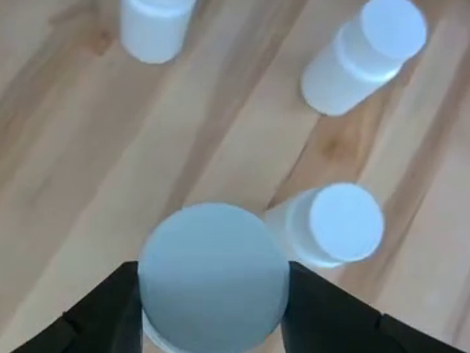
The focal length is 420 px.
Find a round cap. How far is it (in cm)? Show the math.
Location: (344, 209)
Endpoints: (346, 183), (346, 261)
Size in pixels = 261 − 183 = 78 px
True size ≈ 3.5 cm
Depth = focal length × true size ÷ size in pixels = 420 × 3.5 ÷ 78 = 18.8 cm
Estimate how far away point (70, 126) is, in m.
0.249
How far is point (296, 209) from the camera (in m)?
0.202
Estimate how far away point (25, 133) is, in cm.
24.5
